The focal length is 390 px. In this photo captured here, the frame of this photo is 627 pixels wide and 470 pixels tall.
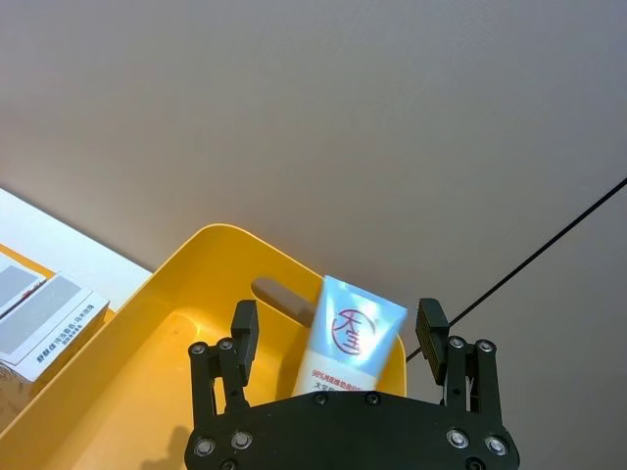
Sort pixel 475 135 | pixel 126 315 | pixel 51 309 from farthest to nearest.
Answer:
pixel 475 135 → pixel 126 315 → pixel 51 309

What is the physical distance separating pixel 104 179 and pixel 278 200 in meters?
0.166

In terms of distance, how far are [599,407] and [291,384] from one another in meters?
0.304

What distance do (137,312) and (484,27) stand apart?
287 millimetres

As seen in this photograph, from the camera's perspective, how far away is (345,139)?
28.7 centimetres

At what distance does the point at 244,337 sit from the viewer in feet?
0.501

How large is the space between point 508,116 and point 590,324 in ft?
0.668

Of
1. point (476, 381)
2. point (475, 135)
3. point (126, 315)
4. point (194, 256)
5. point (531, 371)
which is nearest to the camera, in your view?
point (476, 381)

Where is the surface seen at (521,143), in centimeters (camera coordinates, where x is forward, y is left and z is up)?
(26.4, -14.2, 6.3)

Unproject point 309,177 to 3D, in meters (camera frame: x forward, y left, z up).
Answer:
(0.310, 0.005, 0.046)

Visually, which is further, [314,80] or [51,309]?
[314,80]

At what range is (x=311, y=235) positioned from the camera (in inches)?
13.36

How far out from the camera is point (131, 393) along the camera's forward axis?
306 millimetres

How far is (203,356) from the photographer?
0.469ft

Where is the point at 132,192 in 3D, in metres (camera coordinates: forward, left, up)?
(0.354, 0.168, 0.039)

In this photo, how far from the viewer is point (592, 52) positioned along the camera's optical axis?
0.228 meters

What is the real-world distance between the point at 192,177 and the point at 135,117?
6.5 centimetres

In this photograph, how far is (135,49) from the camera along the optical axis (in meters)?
0.282

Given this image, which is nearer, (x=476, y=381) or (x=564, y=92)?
(x=476, y=381)

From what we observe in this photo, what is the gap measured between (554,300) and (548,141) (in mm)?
142

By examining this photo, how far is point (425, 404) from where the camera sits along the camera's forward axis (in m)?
0.117

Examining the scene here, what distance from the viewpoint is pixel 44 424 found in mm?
198

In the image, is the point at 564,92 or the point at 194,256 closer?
the point at 564,92
